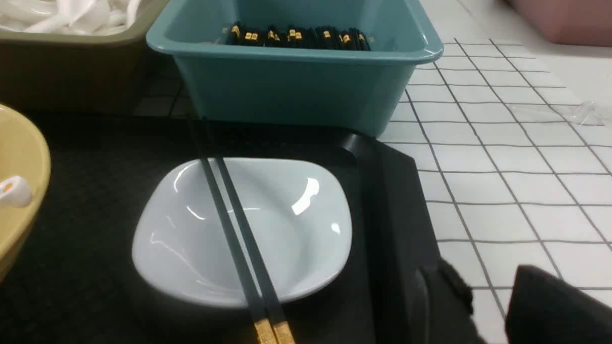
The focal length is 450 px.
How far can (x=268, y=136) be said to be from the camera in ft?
1.319

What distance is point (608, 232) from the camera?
0.334 meters

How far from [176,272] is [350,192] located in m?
0.151

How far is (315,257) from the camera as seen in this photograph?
268 millimetres

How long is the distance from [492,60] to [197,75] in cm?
38.6

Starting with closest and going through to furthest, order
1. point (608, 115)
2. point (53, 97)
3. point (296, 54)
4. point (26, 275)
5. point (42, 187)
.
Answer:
1. point (42, 187)
2. point (26, 275)
3. point (296, 54)
4. point (53, 97)
5. point (608, 115)

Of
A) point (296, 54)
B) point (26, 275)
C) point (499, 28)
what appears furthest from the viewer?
point (499, 28)

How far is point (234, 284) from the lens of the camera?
0.273 metres

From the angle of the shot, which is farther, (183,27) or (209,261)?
(183,27)

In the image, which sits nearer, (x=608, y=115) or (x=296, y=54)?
(x=296, y=54)

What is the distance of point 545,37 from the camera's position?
24.92 inches

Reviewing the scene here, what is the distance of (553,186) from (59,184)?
392 millimetres

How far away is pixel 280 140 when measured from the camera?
402 mm

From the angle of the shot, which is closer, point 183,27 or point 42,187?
point 42,187

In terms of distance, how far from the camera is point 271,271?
28.3 centimetres

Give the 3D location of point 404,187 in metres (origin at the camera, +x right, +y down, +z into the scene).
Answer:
(0.070, 0.011, 0.321)

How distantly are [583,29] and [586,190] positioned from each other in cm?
33.8

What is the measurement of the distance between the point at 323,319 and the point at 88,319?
13.3cm

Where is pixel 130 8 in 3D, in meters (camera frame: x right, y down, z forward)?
(-0.174, -0.162, 0.460)

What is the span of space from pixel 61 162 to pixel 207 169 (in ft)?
0.439

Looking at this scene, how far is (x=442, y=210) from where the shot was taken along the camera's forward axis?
1.142ft

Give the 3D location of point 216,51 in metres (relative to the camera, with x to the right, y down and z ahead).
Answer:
(-0.065, -0.088, 0.338)

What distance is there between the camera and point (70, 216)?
32.2 cm
